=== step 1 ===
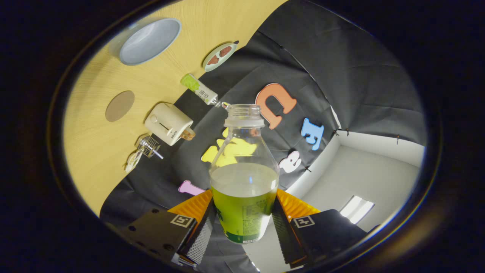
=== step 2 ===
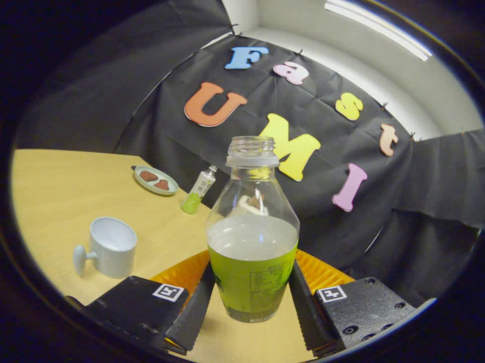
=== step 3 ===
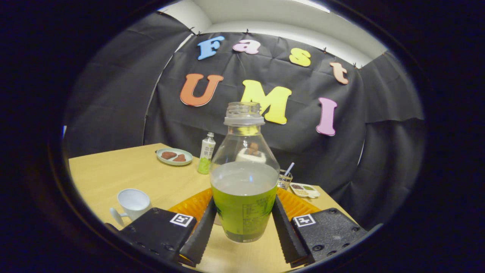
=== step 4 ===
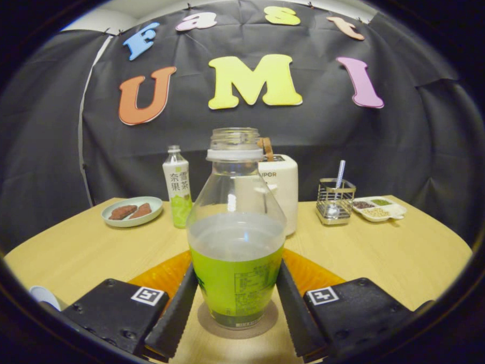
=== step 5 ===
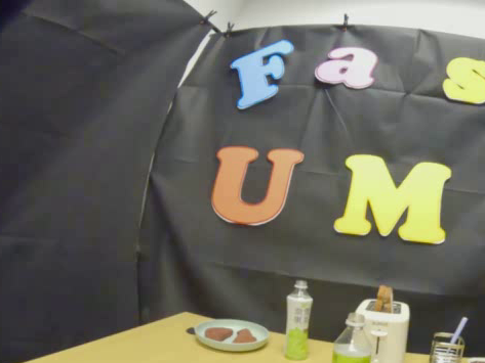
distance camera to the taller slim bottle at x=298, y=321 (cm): 70.1
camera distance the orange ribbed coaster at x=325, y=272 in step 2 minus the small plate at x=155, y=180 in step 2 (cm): -56.0
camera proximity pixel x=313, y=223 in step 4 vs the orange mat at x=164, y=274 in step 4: orange mat at x=164, y=274 in step 4
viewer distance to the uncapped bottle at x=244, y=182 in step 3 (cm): 8.5
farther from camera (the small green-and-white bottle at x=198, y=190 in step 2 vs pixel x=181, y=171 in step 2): pixel x=181, y=171 in step 2
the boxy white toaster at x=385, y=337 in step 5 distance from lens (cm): 57.1
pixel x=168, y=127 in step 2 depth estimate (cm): 77.9
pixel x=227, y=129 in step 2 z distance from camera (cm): 79.7
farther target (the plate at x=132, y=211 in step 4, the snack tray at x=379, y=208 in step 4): plate
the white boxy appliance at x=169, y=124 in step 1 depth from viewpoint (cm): 40.1
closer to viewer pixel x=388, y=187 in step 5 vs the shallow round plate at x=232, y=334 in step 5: shallow round plate at x=232, y=334 in step 5
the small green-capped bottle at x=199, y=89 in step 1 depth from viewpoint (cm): 40.7
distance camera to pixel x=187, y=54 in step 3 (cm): 74.6
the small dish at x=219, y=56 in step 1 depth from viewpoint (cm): 50.3
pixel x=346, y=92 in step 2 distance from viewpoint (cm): 79.9
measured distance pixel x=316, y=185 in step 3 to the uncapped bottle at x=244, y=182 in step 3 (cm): 86.2
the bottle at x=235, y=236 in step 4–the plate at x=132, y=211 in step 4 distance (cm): 50.1
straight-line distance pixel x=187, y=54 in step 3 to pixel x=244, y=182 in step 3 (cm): 125.1
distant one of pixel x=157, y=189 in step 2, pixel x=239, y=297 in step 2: pixel x=157, y=189 in step 2
